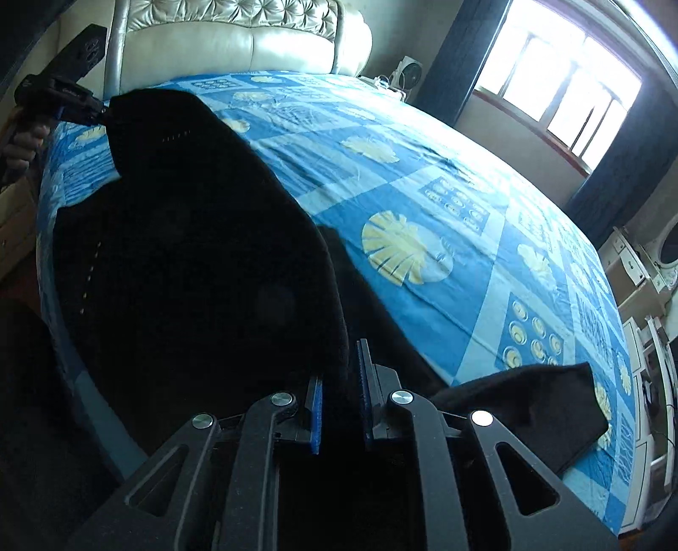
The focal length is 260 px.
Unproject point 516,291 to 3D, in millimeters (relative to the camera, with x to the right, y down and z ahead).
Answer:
(278, 12, 347)

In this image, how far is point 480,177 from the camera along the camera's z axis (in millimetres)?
677

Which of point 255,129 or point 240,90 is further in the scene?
point 240,90

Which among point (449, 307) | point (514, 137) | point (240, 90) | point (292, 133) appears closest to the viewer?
point (449, 307)

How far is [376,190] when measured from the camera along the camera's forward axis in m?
0.393

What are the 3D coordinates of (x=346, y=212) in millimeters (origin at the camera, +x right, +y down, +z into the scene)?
(5, -93, 326)

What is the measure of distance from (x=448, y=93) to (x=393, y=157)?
2.546 meters

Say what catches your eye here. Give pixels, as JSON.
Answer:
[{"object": "cloth", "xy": [190, 254]}, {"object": "cream tufted headboard", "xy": [237, 30]}]

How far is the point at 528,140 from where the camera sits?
6.400ft

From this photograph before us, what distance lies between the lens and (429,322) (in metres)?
0.256

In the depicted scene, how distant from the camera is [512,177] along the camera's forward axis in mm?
904

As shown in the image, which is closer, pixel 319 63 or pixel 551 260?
pixel 551 260

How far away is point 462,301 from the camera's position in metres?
0.292

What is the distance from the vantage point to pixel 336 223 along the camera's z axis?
0.306m

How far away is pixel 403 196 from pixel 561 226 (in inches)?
35.94

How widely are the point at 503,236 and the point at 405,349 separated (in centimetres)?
41.4

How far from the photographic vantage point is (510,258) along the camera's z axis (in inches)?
16.15

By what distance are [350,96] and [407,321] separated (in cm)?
105.9
